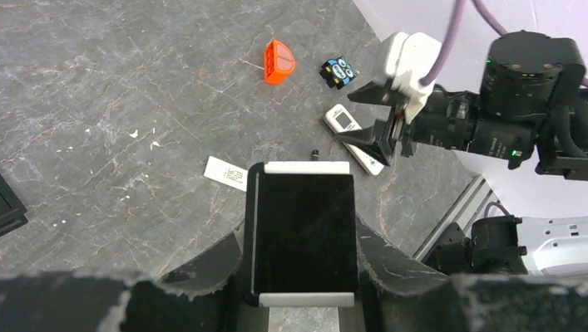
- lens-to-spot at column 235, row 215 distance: 44.5 cm
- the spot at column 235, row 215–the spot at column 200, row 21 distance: 29.9 cm
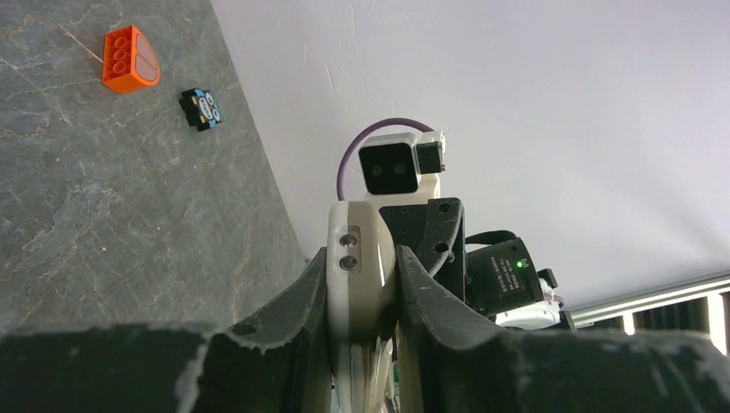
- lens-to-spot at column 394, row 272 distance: 12.0 cm
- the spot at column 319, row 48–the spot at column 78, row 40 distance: 45.7 cm
